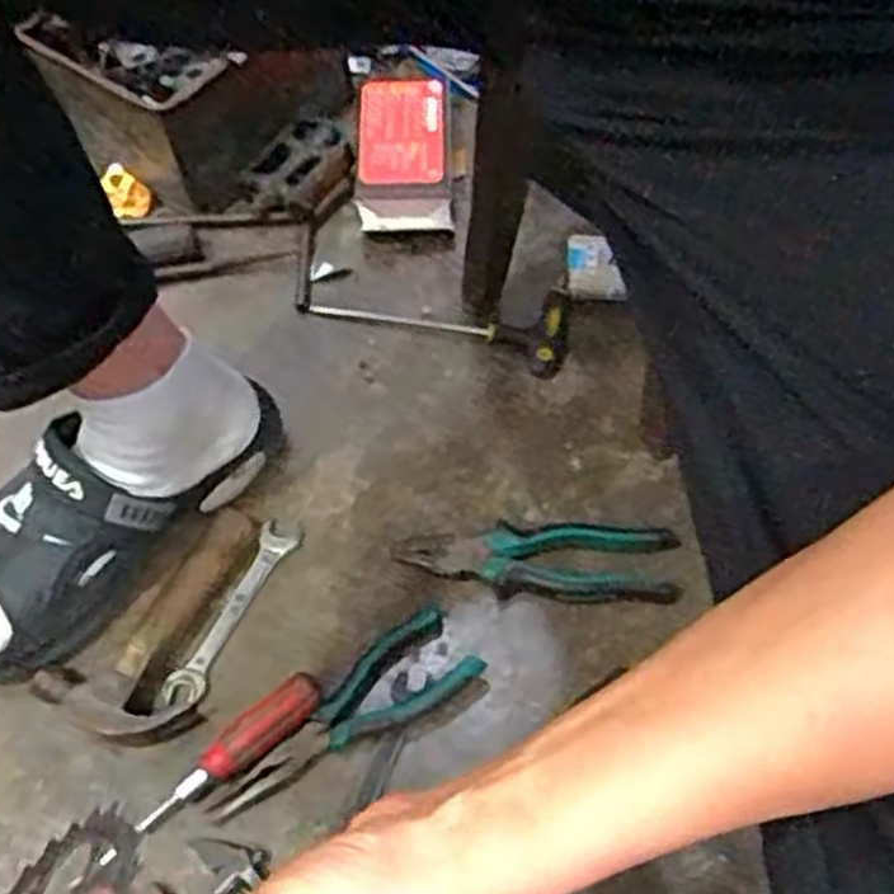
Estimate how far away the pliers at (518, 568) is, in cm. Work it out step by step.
Edge pixels: (402, 543), (676, 548)
True span across the view: about 19.5 cm
Span in the image = sqrt((676 - 402)^2 + (548 - 543)^2) = 274 px
Focal length: about 980 px
Depth = focal length * true span / span in the image = 980 * 19.5 / 274 = 69.7 cm
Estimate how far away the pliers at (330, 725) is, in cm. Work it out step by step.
Edge pixels: (208, 812), (448, 648)
True span across the view: about 19.0 cm
Span in the image = sqrt((448 - 208)^2 + (812 - 648)^2) = 291 px
Depth = focal length * true span / span in the image = 980 * 19.0 / 291 = 64.0 cm
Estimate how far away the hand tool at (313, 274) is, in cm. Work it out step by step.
Edge pixels: (296, 269), (566, 343)
True span across the view: about 22.8 cm
Span in the image = sqrt((566 - 296)^2 + (343 - 269)^2) = 280 px
Depth = focal length * true span / span in the image = 980 * 22.8 / 280 = 79.8 cm
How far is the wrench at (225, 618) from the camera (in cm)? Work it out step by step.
Edge pixels: (282, 526), (170, 707)
True span across the view: about 14.9 cm
Span in the image = sqrt((282 - 170)^2 + (707 - 526)^2) = 213 px
Depth = focal length * true span / span in the image = 980 * 14.9 / 213 = 68.6 cm
